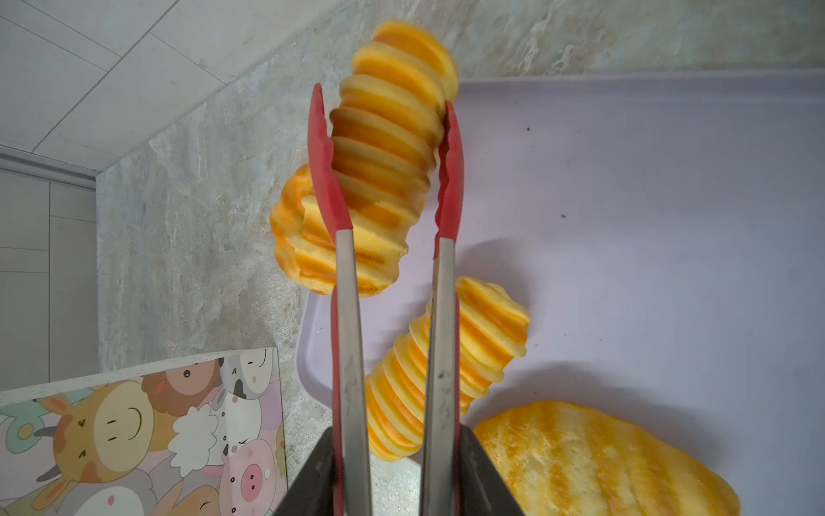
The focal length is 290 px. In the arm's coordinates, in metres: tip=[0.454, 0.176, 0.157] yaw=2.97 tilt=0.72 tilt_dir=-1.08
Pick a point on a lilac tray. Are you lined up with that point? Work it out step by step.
Lilac tray: pixel (625, 224)
Spot straight below the gripper: (393, 445)
Error right in the image ≈ 0.090 m
Error up in the image ≈ 0.087 m
Image right, in the arm's axes = (cos(yaw), sin(yaw)) = (cos(2.97), sin(2.97)) = (-0.985, 0.171)
Image up, in the arm's axes = (-sin(yaw), cos(yaw)) = (-0.171, -0.985)
Move = error right × image right + error up × image up = 0.090 × (-0.985, 0.171) + 0.087 × (-0.171, -0.985) = (-0.104, -0.070) m
Target = tip + move = (0.454, 0.176) + (-0.104, -0.070) = (0.350, 0.106) m
Distance to move = √((-0.104)² + (-0.070)²) = 0.125 m
Lined up (within 0.02 m)? 0.125 ≥ 0.02, so no
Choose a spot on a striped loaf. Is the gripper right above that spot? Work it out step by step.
Striped loaf: pixel (388, 133)
Spot straight below the gripper: (393, 445)
Error right in the image ≈ -0.008 m
Error up in the image ≈ 0.107 m
Image right, in the arm's axes = (cos(yaw), sin(yaw)) = (cos(2.97), sin(2.97)) = (-0.985, 0.171)
Image up, in the arm's axes = (-sin(yaw), cos(yaw)) = (-0.171, -0.985)
Move = error right × image right + error up × image up = -0.008 × (-0.985, 0.171) + 0.107 × (-0.171, -0.985) = (-0.010, -0.107) m
Target = tip + move = (0.454, 0.176) + (-0.010, -0.107) = (0.444, 0.069) m
Distance to move = √((-0.010)² + (-0.107)²) = 0.107 m
Lined up (within 0.02 m)? 0.107 ≥ 0.02, so no
